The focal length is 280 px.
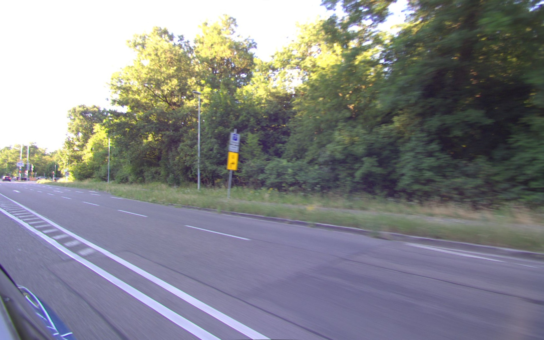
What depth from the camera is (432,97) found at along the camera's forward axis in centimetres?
1270

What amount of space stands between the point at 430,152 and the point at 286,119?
14244 millimetres

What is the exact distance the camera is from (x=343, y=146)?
15.8 metres

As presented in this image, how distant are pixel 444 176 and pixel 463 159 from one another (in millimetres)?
3009

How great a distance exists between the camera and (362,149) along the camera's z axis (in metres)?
14.5

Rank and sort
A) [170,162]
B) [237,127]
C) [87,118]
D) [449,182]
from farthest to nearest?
[87,118] > [170,162] > [237,127] > [449,182]

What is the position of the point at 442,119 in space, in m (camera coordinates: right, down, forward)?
(7.62, -2.11, 12.35)

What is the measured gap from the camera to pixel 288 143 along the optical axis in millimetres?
25121

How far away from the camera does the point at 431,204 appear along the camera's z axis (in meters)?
12.2

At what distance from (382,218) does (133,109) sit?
29119 millimetres

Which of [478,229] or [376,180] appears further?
[376,180]

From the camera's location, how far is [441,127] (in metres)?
13.4

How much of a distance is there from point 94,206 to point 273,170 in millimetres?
10558

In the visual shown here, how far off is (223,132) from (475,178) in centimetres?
1788

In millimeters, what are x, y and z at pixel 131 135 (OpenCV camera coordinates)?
(-16334, -3890, 33984)

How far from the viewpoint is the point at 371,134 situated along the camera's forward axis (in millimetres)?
16812

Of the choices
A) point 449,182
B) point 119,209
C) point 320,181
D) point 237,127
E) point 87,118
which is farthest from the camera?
point 87,118

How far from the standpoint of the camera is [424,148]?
1309cm

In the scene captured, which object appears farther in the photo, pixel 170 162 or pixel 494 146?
pixel 170 162

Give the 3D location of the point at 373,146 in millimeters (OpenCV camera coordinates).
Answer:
(6160, -1287, 16417)

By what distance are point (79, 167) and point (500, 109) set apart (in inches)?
3104

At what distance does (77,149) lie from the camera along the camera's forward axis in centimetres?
7507

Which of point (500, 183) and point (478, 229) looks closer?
point (478, 229)
